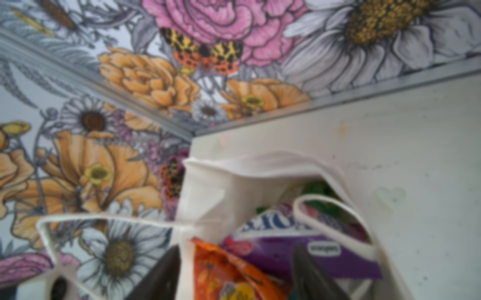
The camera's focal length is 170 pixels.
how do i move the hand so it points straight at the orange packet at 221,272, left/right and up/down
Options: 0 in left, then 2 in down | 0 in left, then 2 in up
0 in left, then 2 in down
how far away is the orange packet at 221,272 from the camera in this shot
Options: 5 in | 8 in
5 in
